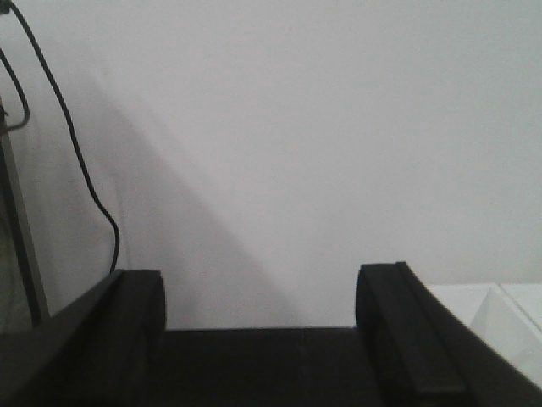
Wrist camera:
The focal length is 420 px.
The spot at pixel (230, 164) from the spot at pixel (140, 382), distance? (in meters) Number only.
0.600
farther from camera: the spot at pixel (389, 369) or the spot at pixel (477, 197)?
spot at pixel (477, 197)
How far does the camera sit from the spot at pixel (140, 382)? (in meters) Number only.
0.089
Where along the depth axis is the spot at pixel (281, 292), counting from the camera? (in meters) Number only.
0.738
